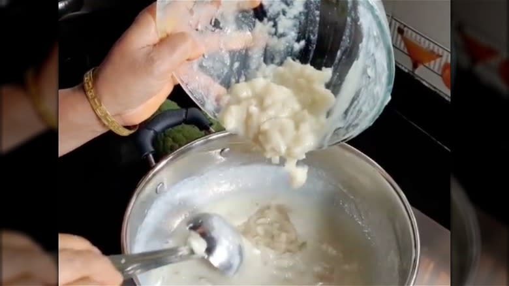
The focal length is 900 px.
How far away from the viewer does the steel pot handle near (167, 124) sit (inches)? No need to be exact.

38 in

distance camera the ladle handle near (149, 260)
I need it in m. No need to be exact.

0.80 m

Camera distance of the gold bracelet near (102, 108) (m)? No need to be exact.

0.85 m

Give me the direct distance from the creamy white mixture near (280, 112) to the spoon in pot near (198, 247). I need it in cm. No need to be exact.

17 cm

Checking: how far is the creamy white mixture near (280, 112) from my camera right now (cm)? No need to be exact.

79 cm

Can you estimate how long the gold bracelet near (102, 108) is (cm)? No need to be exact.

7 cm

